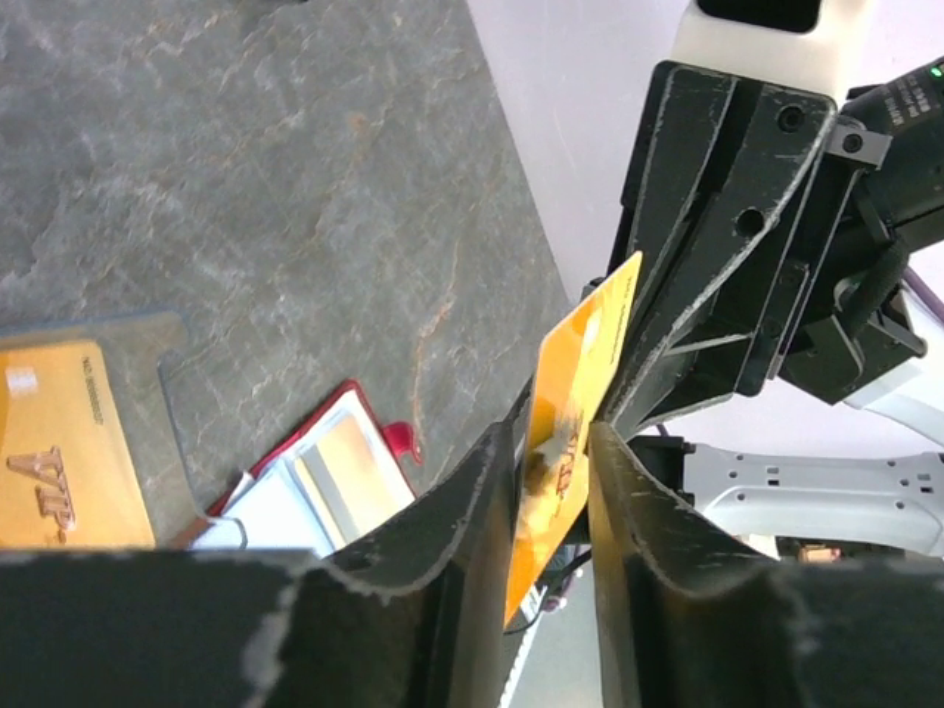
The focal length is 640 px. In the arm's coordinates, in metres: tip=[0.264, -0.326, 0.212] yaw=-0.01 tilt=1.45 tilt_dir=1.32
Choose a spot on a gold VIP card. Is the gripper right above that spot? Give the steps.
Gold VIP card: at (30, 472)
Going straight down, the gripper lands at: (77, 503)
Error right in the image ≈ -0.017 m
Error up in the image ≈ 0.007 m
Image right, in the arm's axes = (cos(yaw), sin(yaw)) = (cos(-0.01), sin(-0.01)) = (1.000, -0.010)
Image up, in the arm's axes = (-sin(yaw), cos(yaw)) = (0.010, 1.000)
Move = error right × image right + error up × image up = -0.017 × (1.000, -0.010) + 0.007 × (0.010, 1.000) = (-0.017, 0.007) m
Goal = tip + move = (0.264, -0.326) + (-0.017, 0.007) = (0.247, -0.319) m
Distance to move = √((-0.017)² + 0.007²) = 0.018 m
Lined up (within 0.02 m)? 0.018 < 0.02, so yes
